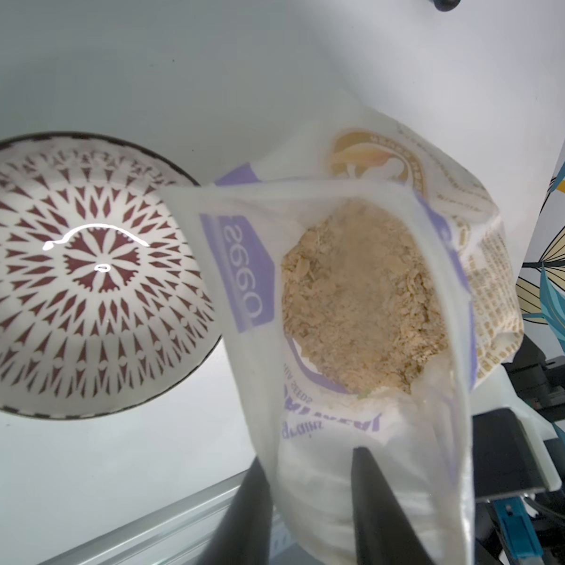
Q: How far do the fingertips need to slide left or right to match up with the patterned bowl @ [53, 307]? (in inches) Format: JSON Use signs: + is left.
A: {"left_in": 5.0}
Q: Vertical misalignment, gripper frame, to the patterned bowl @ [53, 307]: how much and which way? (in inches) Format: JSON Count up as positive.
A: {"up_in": 0.3}
